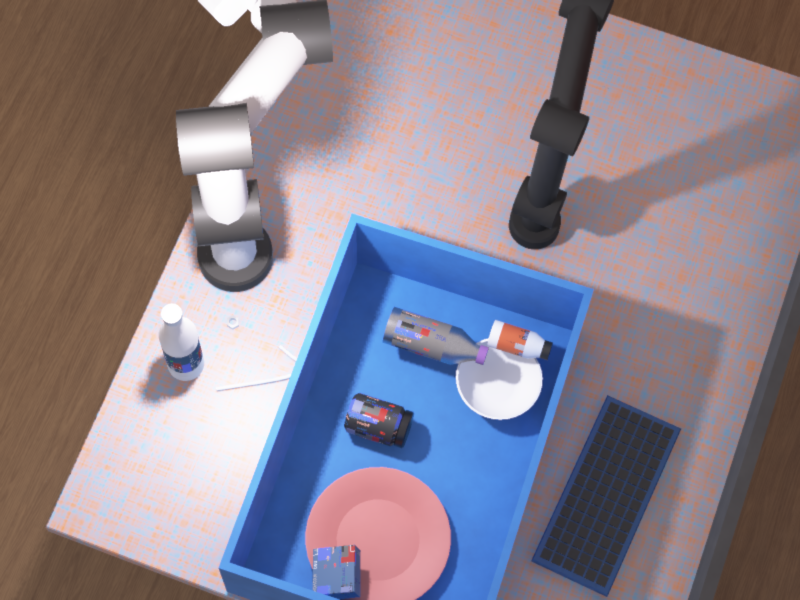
In this image, the depth of the bottle seen at x=518, y=341 is roughly 2.83 metres.
The camera depth at the point at x=390, y=96 is 3.09 metres.
The camera depth at the keyboard seen at x=606, y=496 is 2.82 metres.
